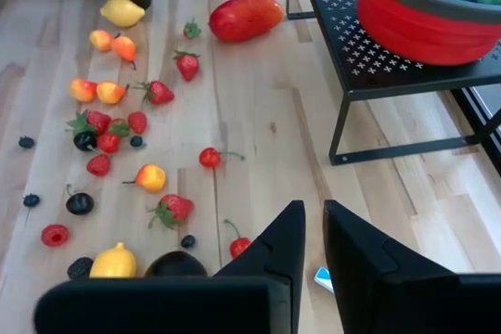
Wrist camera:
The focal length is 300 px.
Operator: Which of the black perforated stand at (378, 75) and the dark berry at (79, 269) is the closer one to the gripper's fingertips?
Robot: the black perforated stand
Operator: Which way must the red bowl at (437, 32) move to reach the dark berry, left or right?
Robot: left
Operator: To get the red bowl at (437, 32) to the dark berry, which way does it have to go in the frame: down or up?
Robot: down
